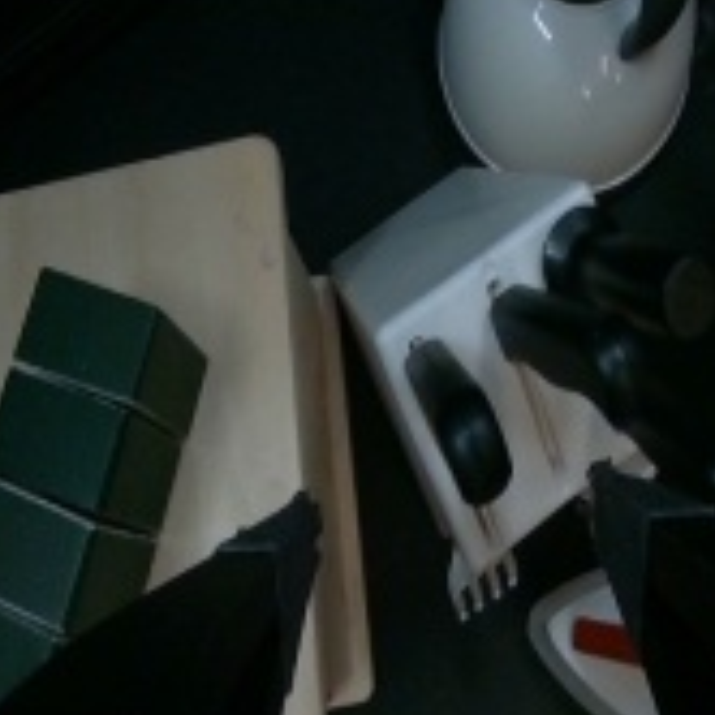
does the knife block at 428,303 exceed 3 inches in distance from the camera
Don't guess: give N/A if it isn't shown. Yep
